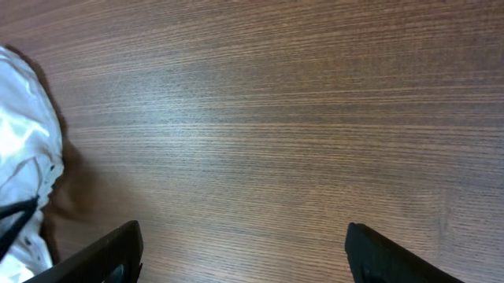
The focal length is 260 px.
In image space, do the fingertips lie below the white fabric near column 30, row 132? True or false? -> True
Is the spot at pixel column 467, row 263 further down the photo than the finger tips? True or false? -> True
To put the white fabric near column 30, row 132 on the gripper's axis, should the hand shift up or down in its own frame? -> Down
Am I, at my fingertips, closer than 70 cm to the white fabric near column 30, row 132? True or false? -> True
